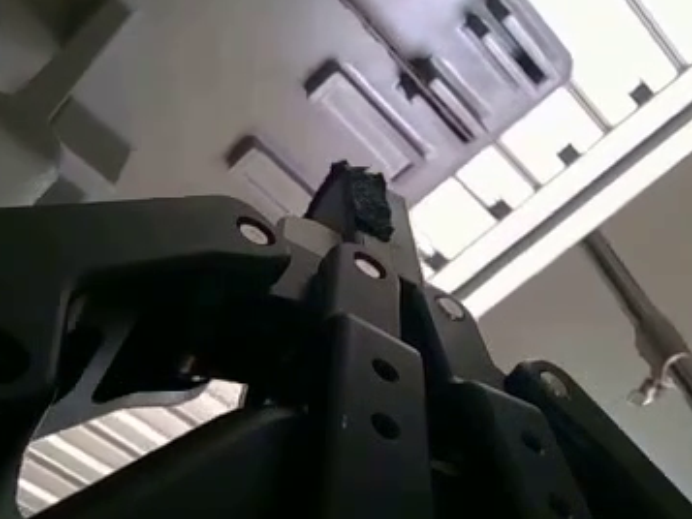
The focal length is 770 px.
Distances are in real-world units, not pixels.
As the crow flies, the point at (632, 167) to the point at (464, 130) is 0.085 meters.
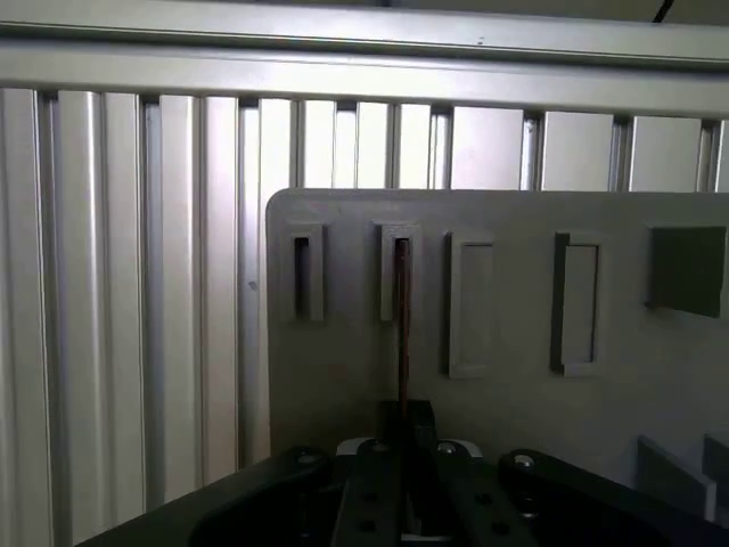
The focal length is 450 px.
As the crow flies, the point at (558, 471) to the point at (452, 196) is 0.110 meters.
